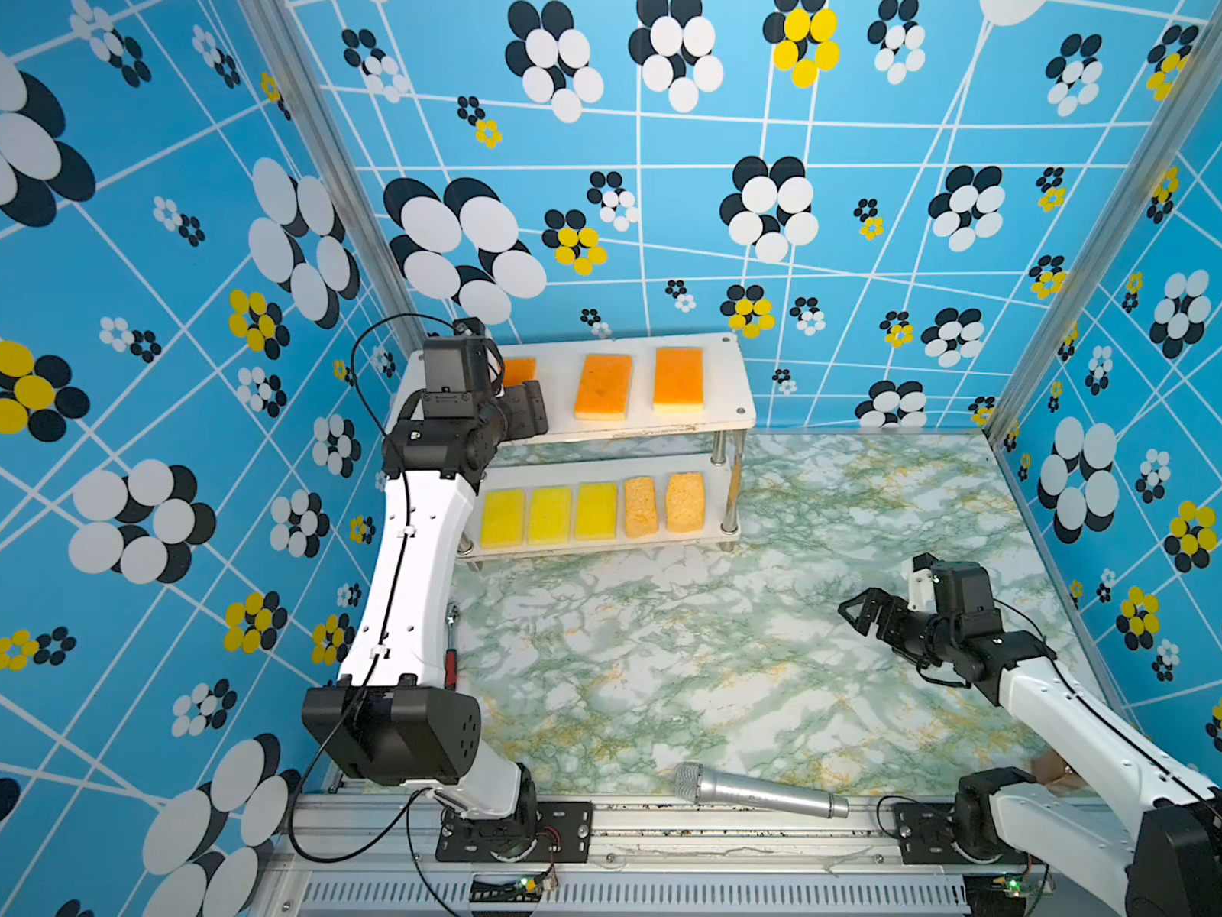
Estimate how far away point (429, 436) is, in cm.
50.4
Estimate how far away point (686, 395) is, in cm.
77.2
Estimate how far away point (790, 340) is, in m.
1.10
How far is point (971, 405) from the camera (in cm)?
121.7
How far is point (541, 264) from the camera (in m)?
0.98
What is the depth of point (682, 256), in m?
0.97
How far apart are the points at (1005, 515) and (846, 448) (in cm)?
32.7
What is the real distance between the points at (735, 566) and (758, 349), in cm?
42.0
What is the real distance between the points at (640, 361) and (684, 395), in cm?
10.9
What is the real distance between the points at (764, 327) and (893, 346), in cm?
26.1
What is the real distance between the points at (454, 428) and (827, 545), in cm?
73.1
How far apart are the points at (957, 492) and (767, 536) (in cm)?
40.2
